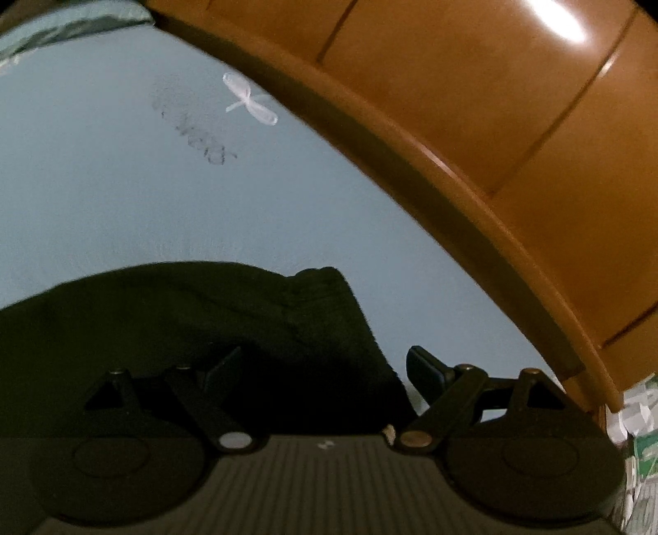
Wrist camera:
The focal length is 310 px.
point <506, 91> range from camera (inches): 9.3
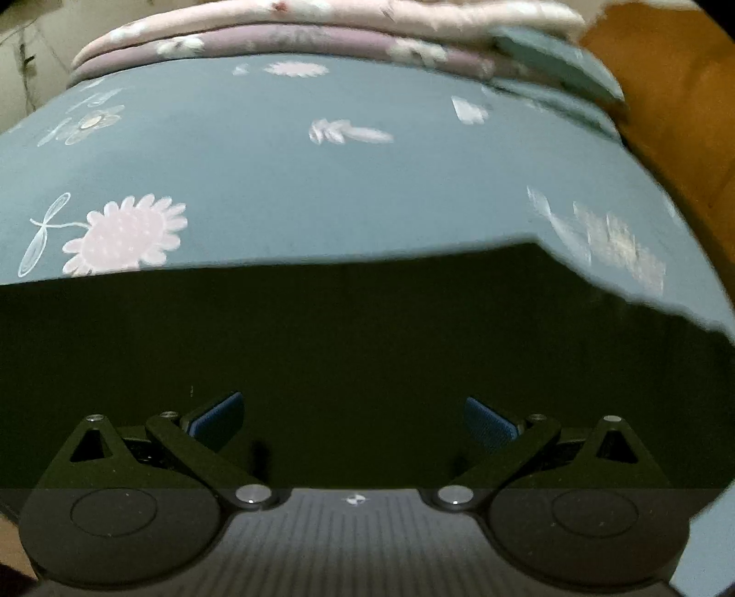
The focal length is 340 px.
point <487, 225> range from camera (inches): 12.1
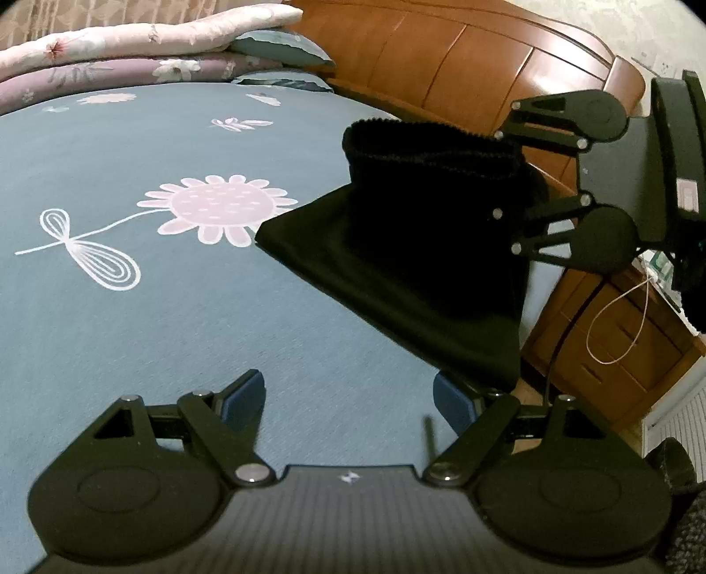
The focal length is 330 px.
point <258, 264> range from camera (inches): 8.8
